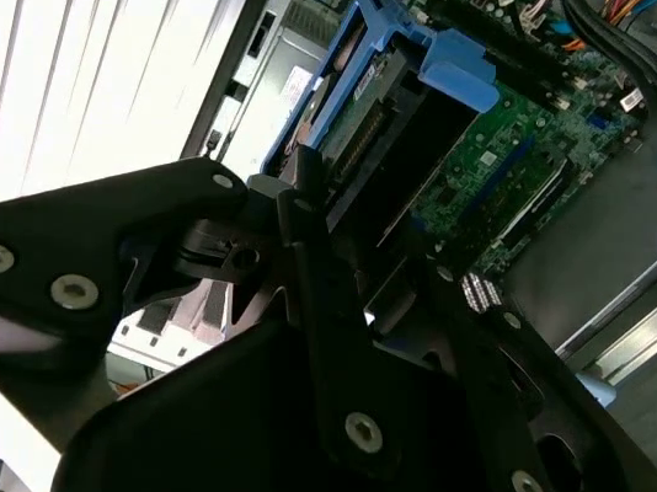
> Is the disk at [389, 111] at a shallower depth than the motherboard at [505, 171]?
A. Yes B. No
A
> Is the spot at pixel [575, 463] nearer the camera than the spot at pixel [86, 452] is?
A. No B. Yes
A
> Roughly how far is the motherboard at [505, 171] from the disk at [389, 111] in the actual scene?
A. 37.5 centimeters B. 64.4 centimeters
A
> Where along the depth axis is the spot at pixel [645, 73], counting from the camera?
A. 16.4 centimeters B. 36.1 centimeters
B
> The spot at pixel [502, 306] is how far from the camera?
A. 29.2 centimeters B. 44.8 centimeters C. 12.4 centimeters D. 19.0 centimeters
C
